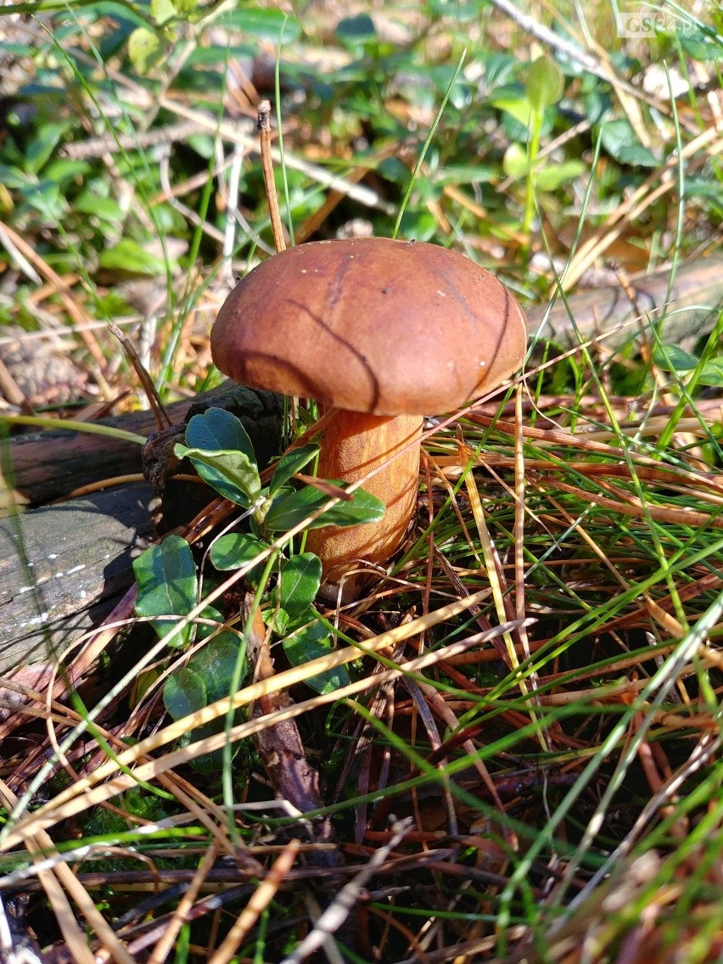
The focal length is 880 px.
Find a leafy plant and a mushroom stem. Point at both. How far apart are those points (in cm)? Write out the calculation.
Leafy plant: pixel (235, 552), depth ~ 17.5 cm
Mushroom stem: pixel (388, 484), depth ~ 19.3 cm
Gap in the image plane ~ 3.4 cm
Depth gap = 19.3 - 17.5 = 1.8 cm
Straight-line distance = sqrt(gap in the image plane**2 + depth gap**2) = sqrt(3.4**2 + 1.8**2) = 3.8 cm
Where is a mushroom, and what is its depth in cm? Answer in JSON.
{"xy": [370, 362], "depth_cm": 15.6}
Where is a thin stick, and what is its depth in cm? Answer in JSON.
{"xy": [270, 174], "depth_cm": 19.9}
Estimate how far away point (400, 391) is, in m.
0.16
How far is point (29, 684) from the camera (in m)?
0.18
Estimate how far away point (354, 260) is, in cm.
16.7
